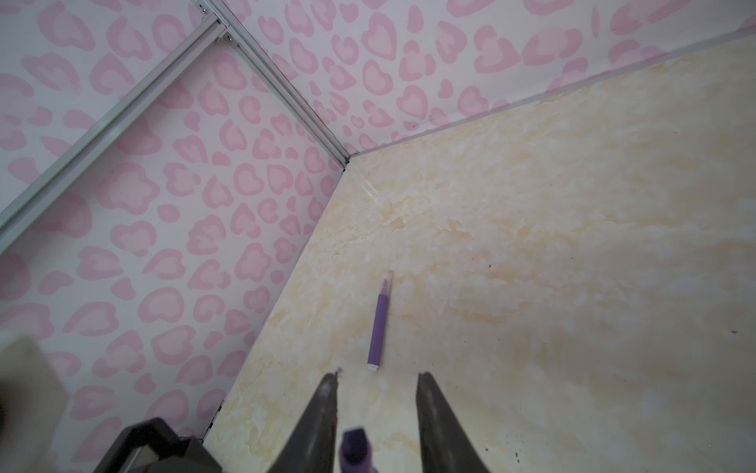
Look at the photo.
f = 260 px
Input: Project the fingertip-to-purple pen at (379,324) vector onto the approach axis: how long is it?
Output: 22.1 centimeters
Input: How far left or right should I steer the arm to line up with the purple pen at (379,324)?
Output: right: 0.8 centimeters
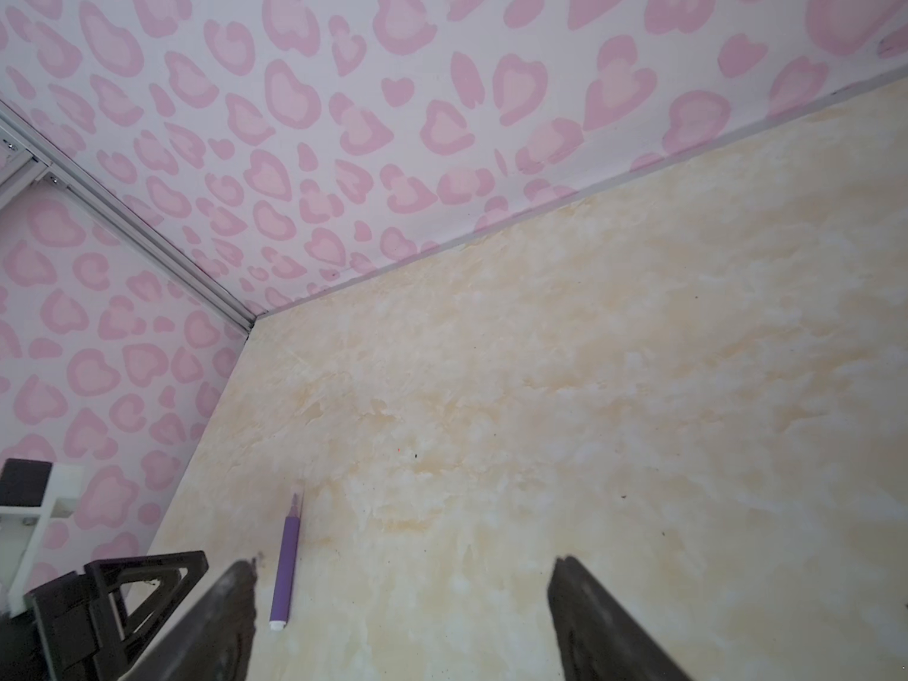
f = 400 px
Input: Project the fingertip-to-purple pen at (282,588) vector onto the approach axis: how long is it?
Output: 19.1 centimeters
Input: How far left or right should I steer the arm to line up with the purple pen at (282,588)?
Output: left: 11.2 centimeters
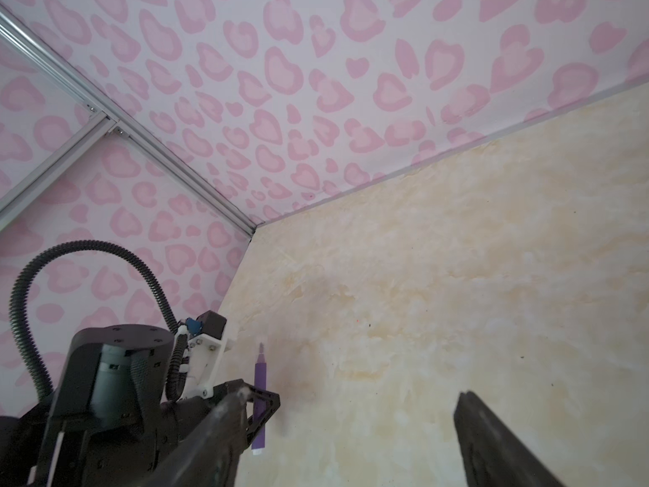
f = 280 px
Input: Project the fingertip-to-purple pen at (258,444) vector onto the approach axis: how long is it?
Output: 14.8 centimeters
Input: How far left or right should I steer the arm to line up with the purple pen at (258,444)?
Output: left: 10.7 centimeters
